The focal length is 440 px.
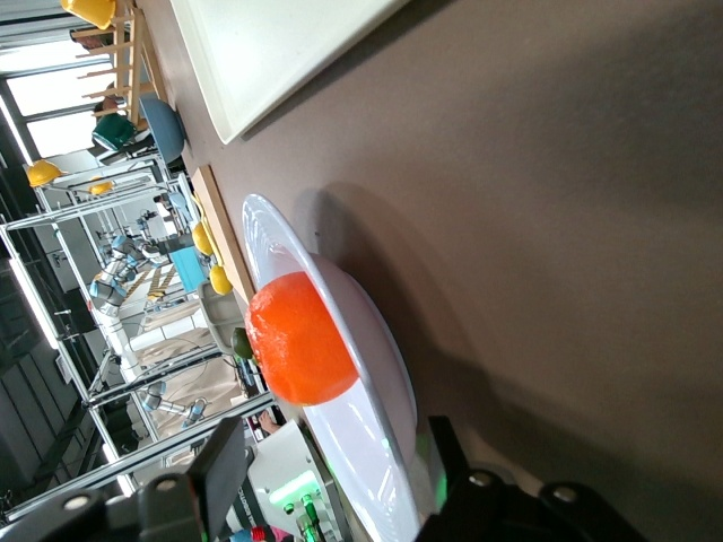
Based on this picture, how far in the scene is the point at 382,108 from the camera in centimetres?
14.8

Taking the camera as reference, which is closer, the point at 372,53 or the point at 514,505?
the point at 514,505

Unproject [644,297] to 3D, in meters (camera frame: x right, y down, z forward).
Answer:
(0.054, 0.005, 0.083)

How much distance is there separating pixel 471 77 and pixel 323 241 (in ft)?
0.548

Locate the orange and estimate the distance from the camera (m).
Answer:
(296, 339), 0.207 m

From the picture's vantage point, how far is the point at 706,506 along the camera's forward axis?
0.087 metres

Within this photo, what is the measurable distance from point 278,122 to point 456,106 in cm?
17.7

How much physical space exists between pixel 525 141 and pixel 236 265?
659 millimetres

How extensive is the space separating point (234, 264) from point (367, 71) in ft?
1.977

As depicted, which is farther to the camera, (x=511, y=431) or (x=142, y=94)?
(x=142, y=94)

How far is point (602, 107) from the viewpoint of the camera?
7.8 centimetres

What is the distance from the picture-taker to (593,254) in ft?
0.298

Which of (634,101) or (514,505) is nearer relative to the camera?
(634,101)

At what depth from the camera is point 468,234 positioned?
12.8 centimetres

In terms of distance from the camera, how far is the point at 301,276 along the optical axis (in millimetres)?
221

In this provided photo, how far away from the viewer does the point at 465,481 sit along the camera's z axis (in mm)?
110

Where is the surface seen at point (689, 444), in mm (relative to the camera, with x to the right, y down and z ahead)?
(64, 34, 85)

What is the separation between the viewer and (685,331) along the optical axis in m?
0.078
